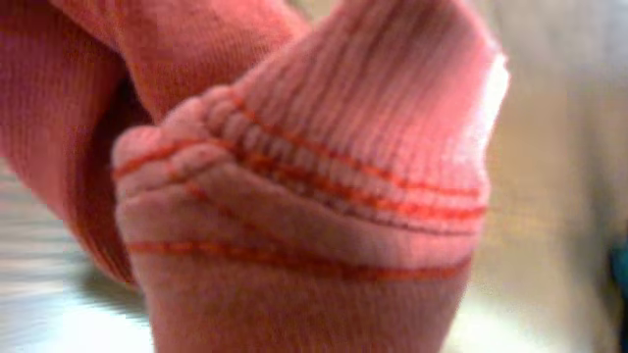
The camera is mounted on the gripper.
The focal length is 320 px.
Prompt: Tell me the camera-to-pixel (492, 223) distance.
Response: 359 millimetres

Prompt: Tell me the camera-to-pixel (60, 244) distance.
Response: 180 millimetres

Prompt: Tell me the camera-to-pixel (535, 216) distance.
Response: 400 millimetres

